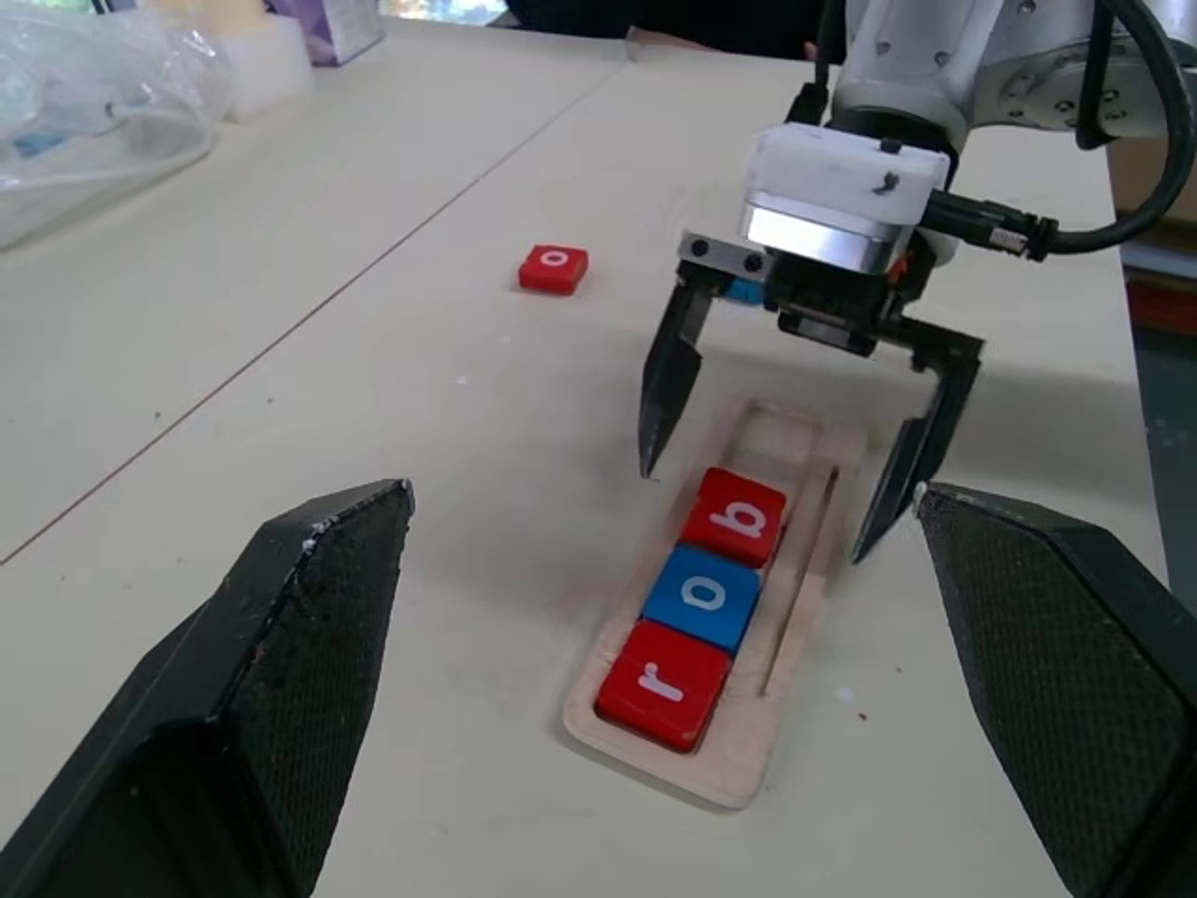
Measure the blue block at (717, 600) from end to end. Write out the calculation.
Physical size ≈ 3.1 cm
Opposite edges: (658, 577), (750, 614)
Apparent size = √((750 − 658)² + (614 − 577)²) = 99 px
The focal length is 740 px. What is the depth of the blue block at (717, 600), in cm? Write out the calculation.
Distance = focal length × physical size ÷ apparent size = 740 × 3.1 ÷ 99 = 23.2 cm
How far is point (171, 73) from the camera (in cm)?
45.2
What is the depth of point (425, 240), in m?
0.406
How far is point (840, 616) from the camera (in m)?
0.236
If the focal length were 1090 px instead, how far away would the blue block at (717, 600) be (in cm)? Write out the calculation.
Distance = focal length × physical size ÷ apparent size = 1090 × 3.1 ÷ 99 = 34.1 cm
